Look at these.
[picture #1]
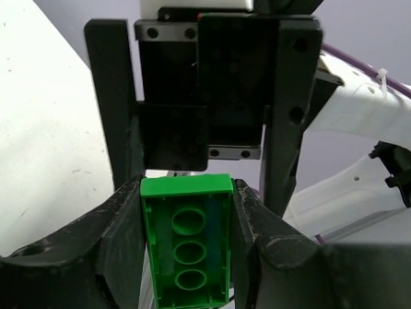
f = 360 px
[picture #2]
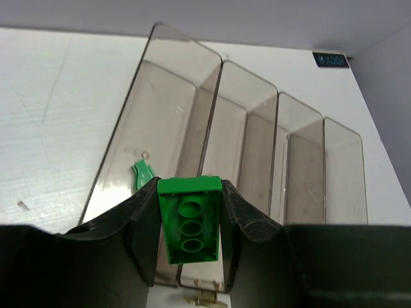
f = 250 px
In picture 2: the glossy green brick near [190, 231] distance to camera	13.9 centimetres
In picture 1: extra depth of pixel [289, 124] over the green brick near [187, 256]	3.8 centimetres
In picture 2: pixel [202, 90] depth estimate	30.6 centimetres
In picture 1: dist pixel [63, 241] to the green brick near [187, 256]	6.8 centimetres
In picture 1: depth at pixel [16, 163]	41.1 centimetres
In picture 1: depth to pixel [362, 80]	32.8 centimetres
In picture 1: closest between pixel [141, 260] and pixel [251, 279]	Pixel [251, 279]
